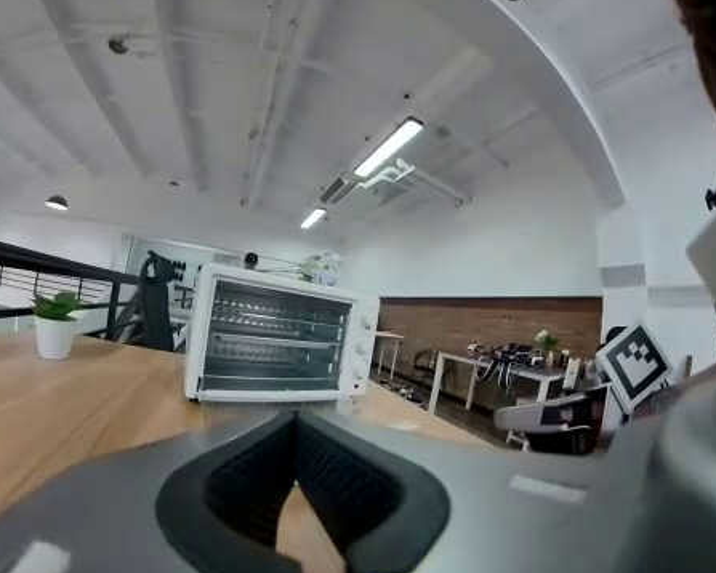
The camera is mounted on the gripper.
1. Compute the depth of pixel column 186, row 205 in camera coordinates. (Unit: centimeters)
Roughly 478 cm.
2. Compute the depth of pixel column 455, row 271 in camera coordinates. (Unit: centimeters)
Roughly 370 cm.
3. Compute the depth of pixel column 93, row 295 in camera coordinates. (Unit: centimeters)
Roughly 342 cm.
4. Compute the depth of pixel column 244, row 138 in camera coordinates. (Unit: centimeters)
Roughly 346 cm.
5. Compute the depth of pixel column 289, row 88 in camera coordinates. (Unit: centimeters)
Roughly 233 cm.
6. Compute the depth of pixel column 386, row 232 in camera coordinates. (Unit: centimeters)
Roughly 534 cm.
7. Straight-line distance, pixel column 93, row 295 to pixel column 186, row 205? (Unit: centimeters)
That's roughly 317 cm.
